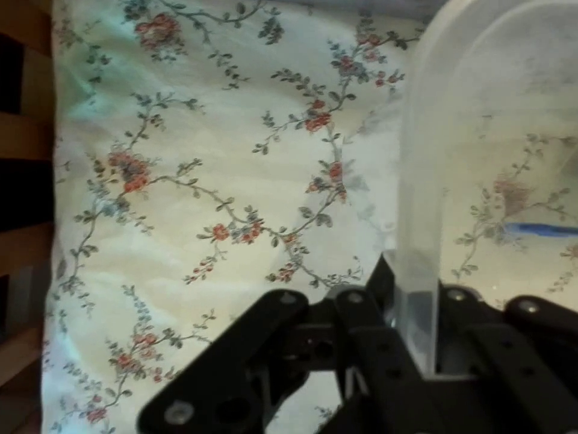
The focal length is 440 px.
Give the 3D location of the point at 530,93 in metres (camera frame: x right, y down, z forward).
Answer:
(0.223, -0.114, 0.396)

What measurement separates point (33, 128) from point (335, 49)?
0.28m

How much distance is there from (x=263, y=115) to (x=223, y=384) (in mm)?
327

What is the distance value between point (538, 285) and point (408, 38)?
0.27 metres

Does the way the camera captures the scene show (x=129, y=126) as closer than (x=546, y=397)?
No

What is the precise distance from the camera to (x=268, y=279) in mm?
415

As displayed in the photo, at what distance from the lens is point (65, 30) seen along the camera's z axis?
0.40 m

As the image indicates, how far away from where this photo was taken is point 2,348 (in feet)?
1.25

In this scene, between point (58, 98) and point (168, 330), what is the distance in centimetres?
22.9

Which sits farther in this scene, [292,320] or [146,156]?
[146,156]

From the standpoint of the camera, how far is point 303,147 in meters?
0.40

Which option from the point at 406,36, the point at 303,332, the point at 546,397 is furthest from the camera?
the point at 406,36

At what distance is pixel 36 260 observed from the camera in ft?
1.39

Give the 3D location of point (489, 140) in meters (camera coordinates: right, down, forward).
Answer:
(0.190, -0.073, 0.407)

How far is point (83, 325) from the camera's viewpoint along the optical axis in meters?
0.42

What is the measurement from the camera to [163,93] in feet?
1.28

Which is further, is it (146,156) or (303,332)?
(146,156)

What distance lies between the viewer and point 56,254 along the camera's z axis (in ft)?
1.39

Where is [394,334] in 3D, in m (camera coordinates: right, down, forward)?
(0.024, 0.027, 0.100)

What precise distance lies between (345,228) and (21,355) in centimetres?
30.8

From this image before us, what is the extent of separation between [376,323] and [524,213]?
373mm

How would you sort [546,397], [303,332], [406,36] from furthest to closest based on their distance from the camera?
1. [406,36]
2. [303,332]
3. [546,397]

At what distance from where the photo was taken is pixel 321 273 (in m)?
0.42
